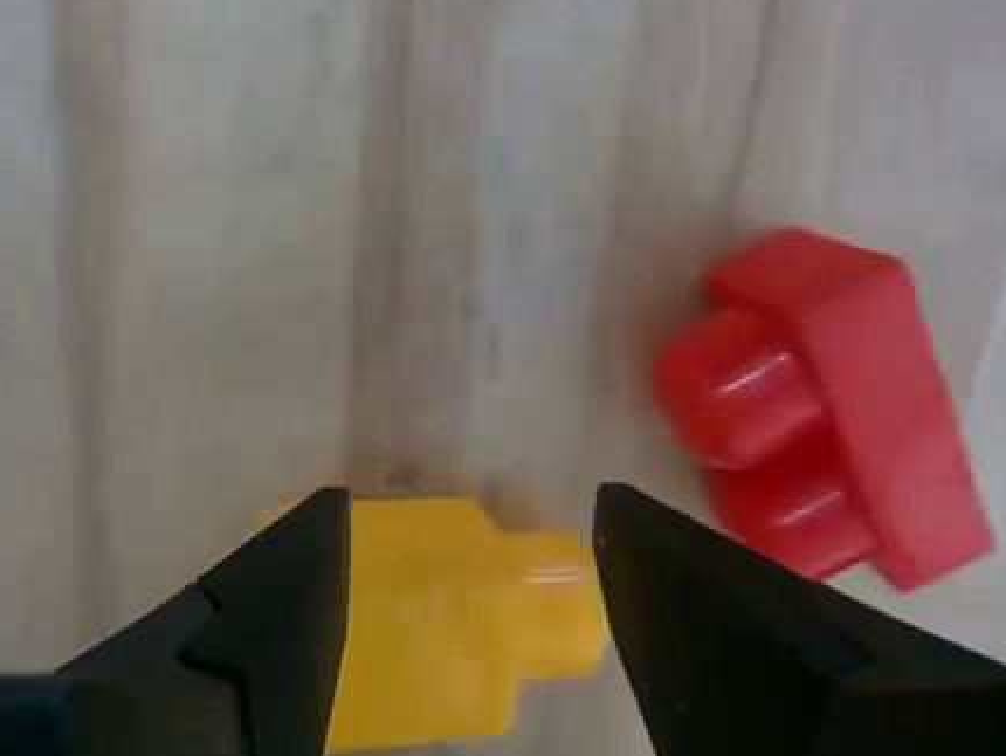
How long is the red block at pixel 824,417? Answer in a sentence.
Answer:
It measures roughly 0.061 metres.
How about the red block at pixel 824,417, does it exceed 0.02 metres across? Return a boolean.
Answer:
true
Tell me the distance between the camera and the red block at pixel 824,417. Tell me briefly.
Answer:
About 0.125 metres from the camera.
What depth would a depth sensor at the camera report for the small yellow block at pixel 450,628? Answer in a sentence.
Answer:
The depth is 0.120 metres.
